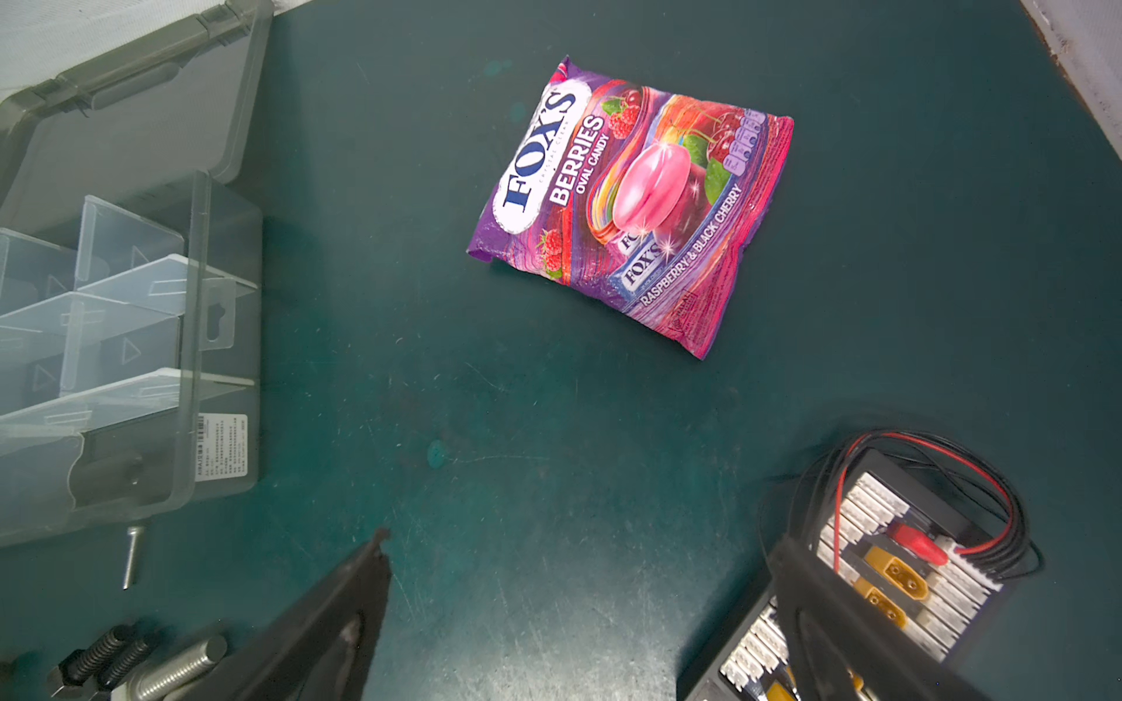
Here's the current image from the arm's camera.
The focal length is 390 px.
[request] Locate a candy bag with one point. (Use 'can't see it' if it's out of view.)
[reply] (632, 200)
